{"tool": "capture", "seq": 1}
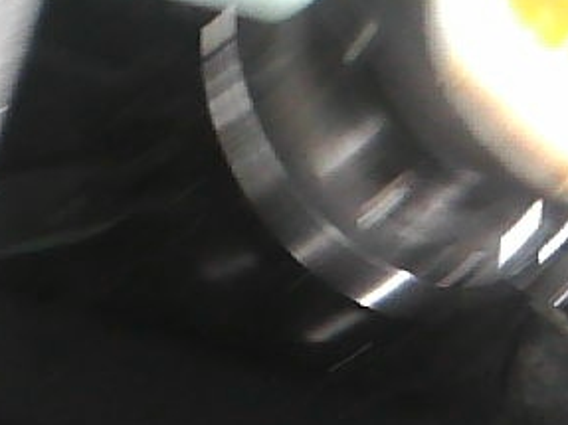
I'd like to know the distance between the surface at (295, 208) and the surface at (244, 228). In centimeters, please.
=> 1.8
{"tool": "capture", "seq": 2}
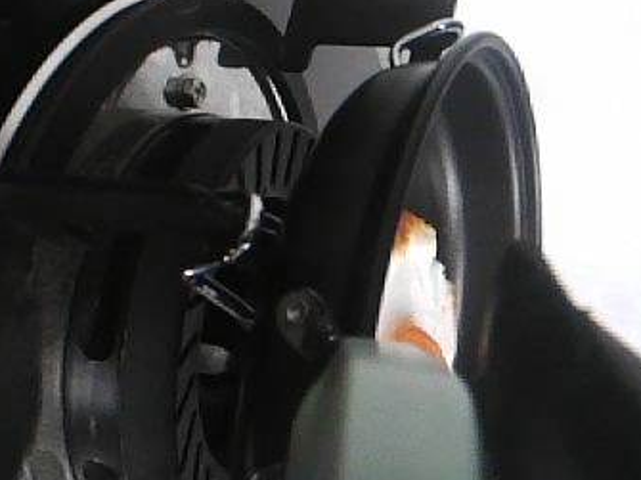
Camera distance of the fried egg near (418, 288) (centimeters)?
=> 23.9
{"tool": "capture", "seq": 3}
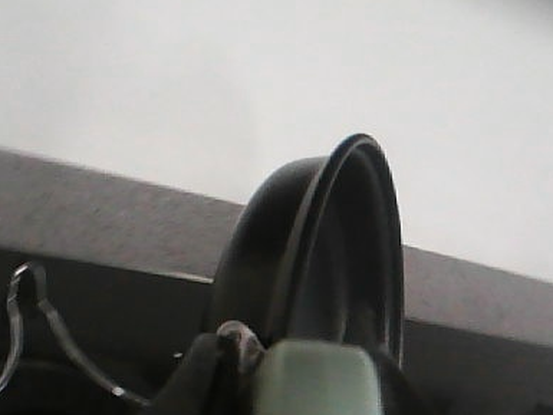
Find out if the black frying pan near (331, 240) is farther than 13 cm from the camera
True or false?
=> True.
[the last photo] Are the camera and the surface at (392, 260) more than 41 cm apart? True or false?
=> False.
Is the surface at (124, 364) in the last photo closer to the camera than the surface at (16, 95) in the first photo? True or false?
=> False.
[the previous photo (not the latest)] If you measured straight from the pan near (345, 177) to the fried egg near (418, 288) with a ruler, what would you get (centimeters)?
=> 7.1
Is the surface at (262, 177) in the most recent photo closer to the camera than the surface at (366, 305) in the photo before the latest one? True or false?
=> False.
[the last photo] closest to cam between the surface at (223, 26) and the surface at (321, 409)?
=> surface at (321, 409)
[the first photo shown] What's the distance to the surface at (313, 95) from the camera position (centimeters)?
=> 33.1
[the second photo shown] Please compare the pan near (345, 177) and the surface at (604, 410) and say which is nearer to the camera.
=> surface at (604, 410)
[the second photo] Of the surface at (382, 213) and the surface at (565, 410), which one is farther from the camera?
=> surface at (382, 213)
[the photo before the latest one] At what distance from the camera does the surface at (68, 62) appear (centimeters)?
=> 19.6
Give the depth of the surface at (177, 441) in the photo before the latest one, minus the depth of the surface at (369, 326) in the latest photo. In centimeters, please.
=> -7.2
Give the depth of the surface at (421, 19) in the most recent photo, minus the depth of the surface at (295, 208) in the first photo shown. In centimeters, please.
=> 18.2
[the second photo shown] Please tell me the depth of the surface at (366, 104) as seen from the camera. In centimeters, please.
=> 18.5
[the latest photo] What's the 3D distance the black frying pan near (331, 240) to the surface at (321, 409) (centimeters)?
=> 17.2
